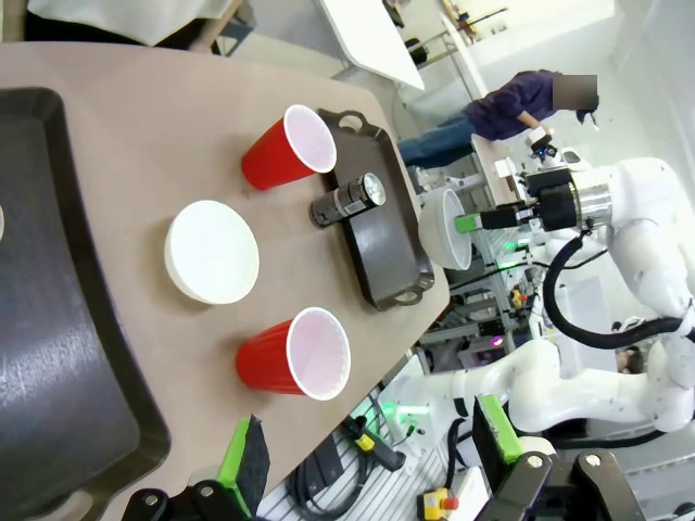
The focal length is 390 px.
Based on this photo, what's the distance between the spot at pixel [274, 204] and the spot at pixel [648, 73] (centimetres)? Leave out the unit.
401.0
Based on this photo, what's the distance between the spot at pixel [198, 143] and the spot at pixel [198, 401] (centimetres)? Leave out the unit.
31.5
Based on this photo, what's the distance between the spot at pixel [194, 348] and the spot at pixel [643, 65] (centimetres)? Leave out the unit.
424.8
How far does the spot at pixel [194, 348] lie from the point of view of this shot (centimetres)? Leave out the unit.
39.9
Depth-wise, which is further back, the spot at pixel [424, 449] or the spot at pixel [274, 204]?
spot at pixel [424, 449]
